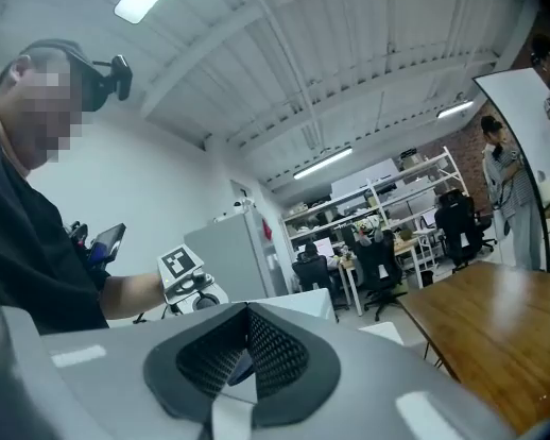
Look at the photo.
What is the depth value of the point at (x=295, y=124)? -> ~202cm
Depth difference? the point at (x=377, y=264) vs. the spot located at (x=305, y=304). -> ~127cm
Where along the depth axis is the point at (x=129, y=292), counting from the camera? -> ~23cm
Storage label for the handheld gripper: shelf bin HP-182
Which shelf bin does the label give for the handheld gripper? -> The handheld gripper goes in shelf bin HP-182.
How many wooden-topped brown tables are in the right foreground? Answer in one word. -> One
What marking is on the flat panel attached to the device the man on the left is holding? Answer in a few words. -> A black and white square marker
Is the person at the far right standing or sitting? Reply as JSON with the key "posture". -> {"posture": "standing"}
